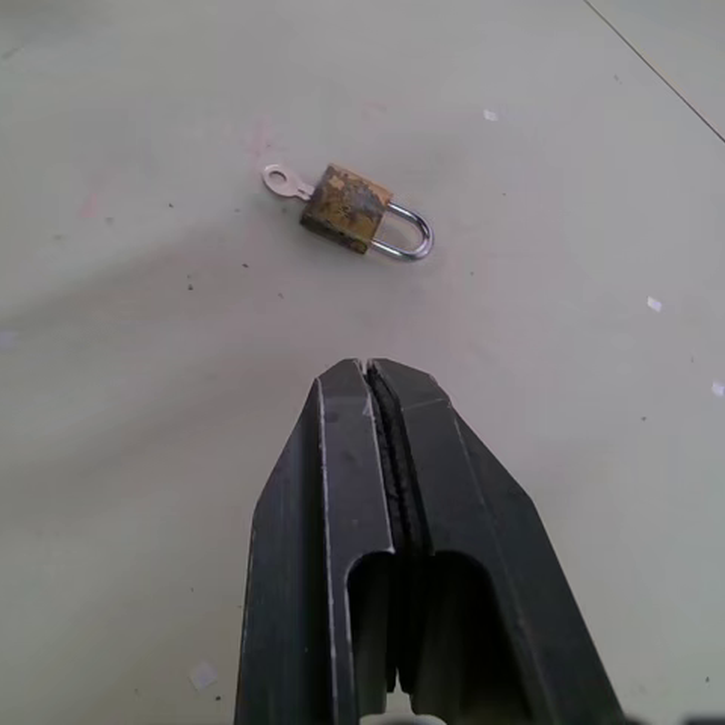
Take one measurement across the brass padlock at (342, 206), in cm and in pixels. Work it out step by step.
Real size: about 6.1 cm
Endpoints: (265, 168), (430, 250)
Size in pixels = sqrt((430 - 265)^2 + (250 - 168)^2) = 184 px
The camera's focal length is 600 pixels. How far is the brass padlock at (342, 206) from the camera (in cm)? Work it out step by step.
Distance = focal length * real size / size in pixels = 600 * 6.1 / 184 = 19.9 cm
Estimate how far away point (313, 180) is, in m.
0.201
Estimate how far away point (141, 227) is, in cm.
17.9
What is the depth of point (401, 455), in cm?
7.0
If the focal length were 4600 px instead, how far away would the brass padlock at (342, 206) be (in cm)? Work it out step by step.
Distance = focal length * real size / size in pixels = 4600 * 6.1 / 184 = 152.5 cm
